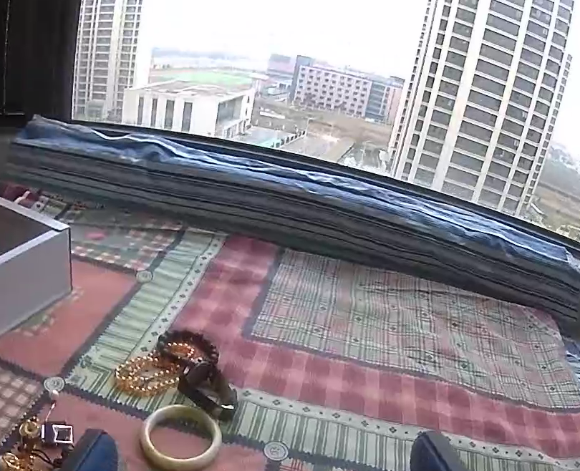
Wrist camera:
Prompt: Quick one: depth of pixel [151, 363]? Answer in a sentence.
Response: The camera is 46.2 cm from pixel [151, 363].

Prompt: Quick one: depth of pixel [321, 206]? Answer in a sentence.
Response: The camera is 76.5 cm from pixel [321, 206].

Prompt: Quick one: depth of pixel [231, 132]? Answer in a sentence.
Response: The camera is 92.2 cm from pixel [231, 132].

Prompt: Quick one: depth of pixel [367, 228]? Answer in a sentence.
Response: The camera is 76.1 cm from pixel [367, 228].

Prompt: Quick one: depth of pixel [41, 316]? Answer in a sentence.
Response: The camera is 49.3 cm from pixel [41, 316].

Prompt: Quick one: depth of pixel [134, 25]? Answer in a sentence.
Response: The camera is 85.9 cm from pixel [134, 25].

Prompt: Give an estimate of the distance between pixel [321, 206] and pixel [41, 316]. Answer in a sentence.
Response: It comes to 48.3 cm.

